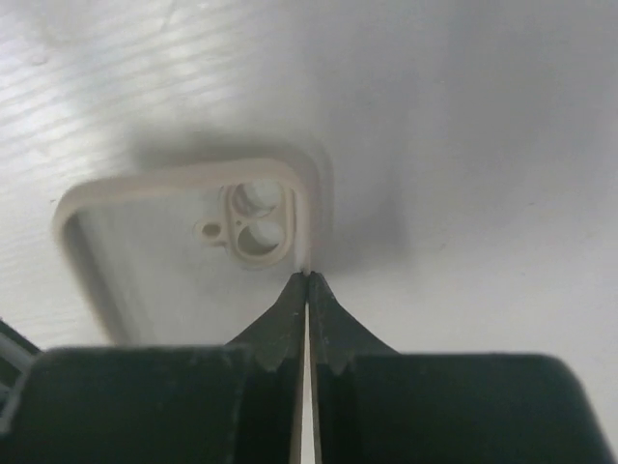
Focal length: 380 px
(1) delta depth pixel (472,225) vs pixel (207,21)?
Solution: 0.039 m
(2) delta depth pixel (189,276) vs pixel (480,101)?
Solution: 0.044 m
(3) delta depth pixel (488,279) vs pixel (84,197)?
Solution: 0.027 m
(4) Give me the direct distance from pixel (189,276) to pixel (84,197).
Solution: 0.049 m
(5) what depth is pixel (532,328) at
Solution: 0.174 m
